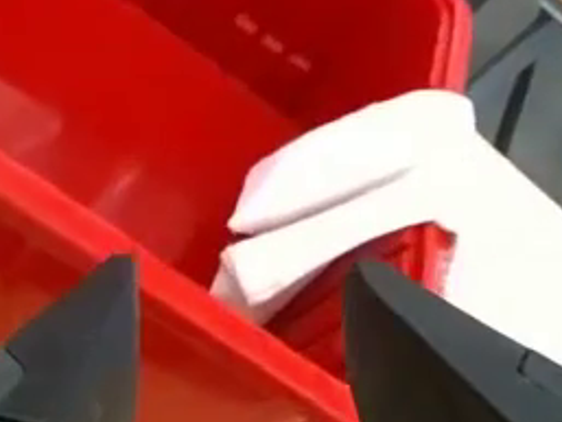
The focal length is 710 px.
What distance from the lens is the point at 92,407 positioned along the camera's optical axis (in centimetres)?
7.1

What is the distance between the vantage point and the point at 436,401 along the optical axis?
0.253ft

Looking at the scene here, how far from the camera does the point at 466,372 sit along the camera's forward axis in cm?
7.3

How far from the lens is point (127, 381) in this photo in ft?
0.296

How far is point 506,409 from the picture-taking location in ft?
0.218

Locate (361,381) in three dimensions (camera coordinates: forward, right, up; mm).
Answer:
(98, 10, -22)

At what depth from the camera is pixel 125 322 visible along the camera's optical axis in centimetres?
8.5

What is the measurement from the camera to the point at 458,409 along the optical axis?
2.88 inches

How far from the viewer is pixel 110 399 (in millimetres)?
79

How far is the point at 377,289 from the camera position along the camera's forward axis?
0.093m
